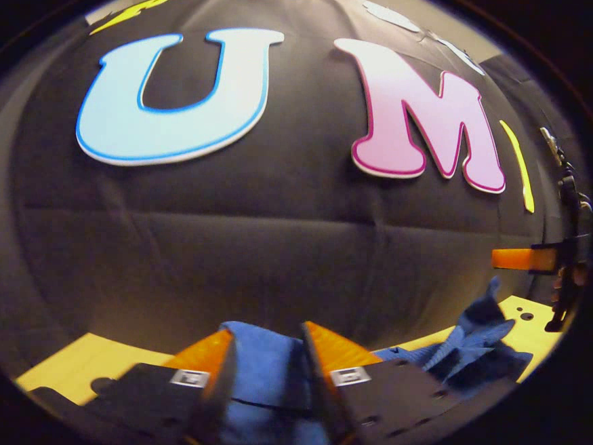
Compute the norm of the vector from the point at (x=96, y=223) to the point at (x=364, y=268). (Unit: metres) -> 0.372 metres
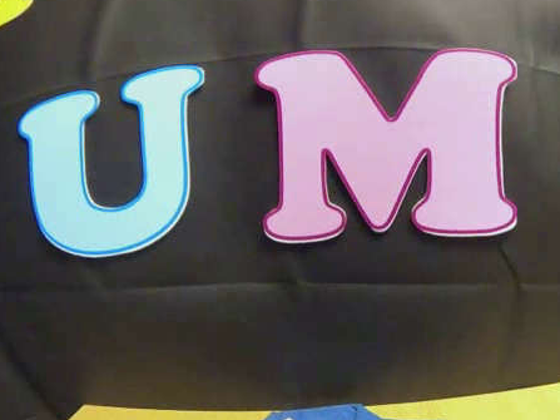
Compute the norm of the vector from the point at (x=269, y=154) to the point at (x=352, y=183). (Unit: metres) -> 0.119 metres
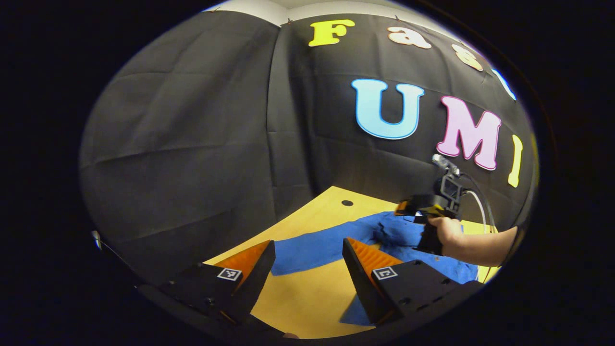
Compute the norm of the vector from the point at (x=301, y=67) to the point at (x=241, y=204). (Unit: metres) -> 0.874 metres
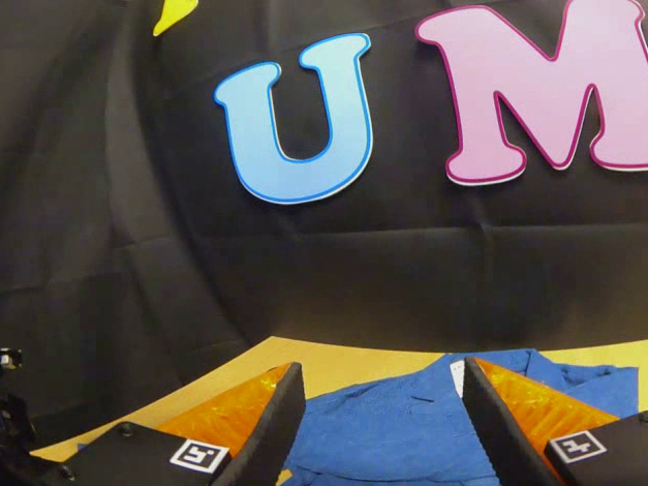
Compute the norm of the vector from the point at (x=500, y=176) to the point at (x=192, y=317). (Unit: metres) -> 0.755 metres
